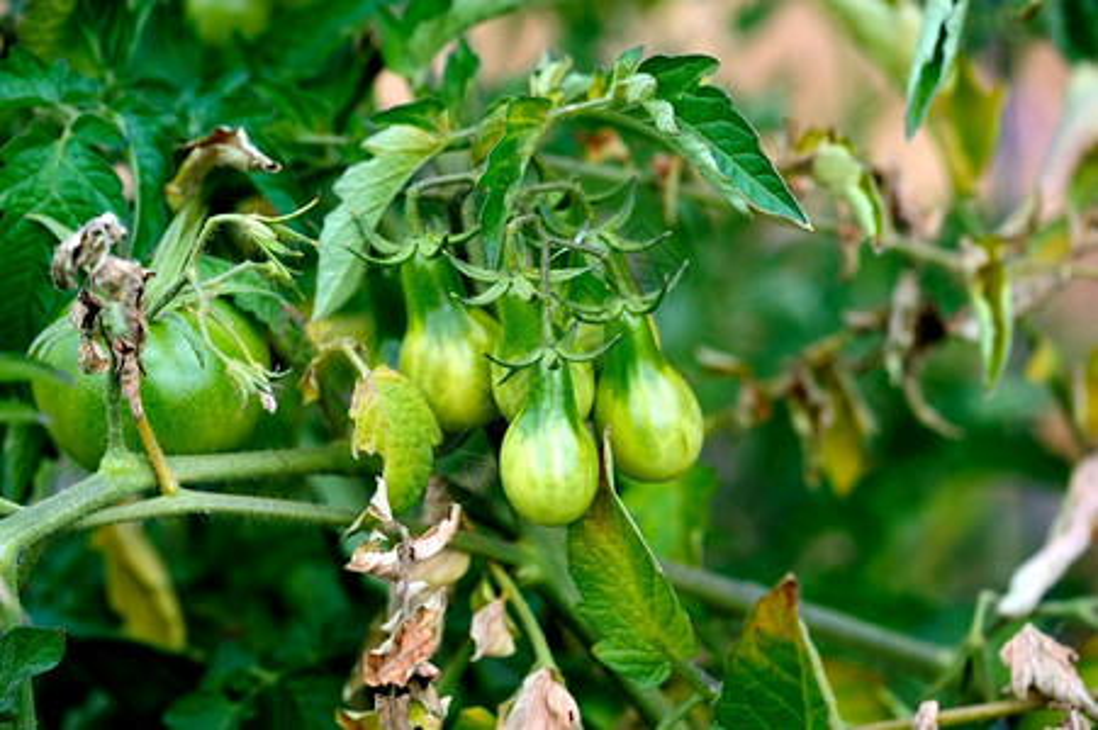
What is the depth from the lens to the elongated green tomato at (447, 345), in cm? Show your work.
Edges: (443, 261), (443, 429)
True span parallel to the image plane ≈ 4.6 cm
Apparent span = 429 − 261 = 168 px
Focal length ≈ 3370 px
Depth = focal length × true span ÷ apparent span = 3370 × 4.6 ÷ 168 = 92.3 cm
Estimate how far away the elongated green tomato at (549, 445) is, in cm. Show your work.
Edges: (549, 368), (549, 526)
True span parallel to the image plane ≈ 4.2 cm
Apparent span = 526 − 368 = 158 px
Depth = focal length × true span ÷ apparent span = 3370 × 4.2 ÷ 158 = 89.6 cm
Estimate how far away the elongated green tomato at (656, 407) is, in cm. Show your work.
Edges: (608, 326), (678, 477)
True span parallel to the image plane ≈ 4.5 cm
Apparent span = √((678 − 608)² + (477 − 326)²) = 166 px
Depth = focal length × true span ÷ apparent span = 3370 × 4.5 ÷ 166 = 91.4 cm
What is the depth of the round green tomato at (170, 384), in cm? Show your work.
Edges: (31, 387), (271, 363)
True span parallel to the image plane ≈ 6.6 cm
Apparent span = √((271 − 31)² + (387 − 363)²) = 241 px
Depth = focal length × true span ÷ apparent span = 3370 × 6.6 ÷ 241 = 92.3 cm
